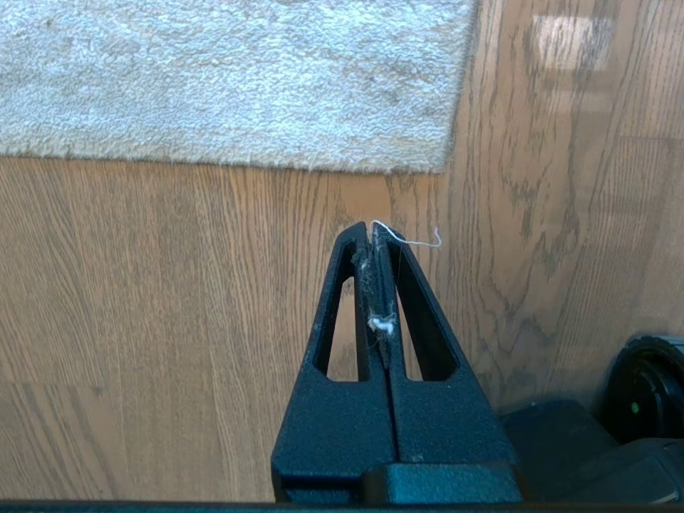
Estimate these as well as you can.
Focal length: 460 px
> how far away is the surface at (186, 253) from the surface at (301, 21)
roughly 0.248 m
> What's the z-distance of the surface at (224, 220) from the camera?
roughly 0.457 m
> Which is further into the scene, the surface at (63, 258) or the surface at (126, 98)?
the surface at (63, 258)
